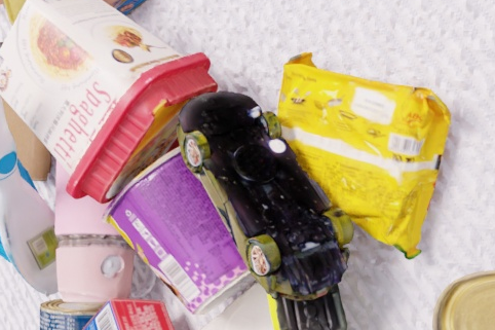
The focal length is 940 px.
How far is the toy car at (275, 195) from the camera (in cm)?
61.0
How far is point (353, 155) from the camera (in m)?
0.599
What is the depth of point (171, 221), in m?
0.627
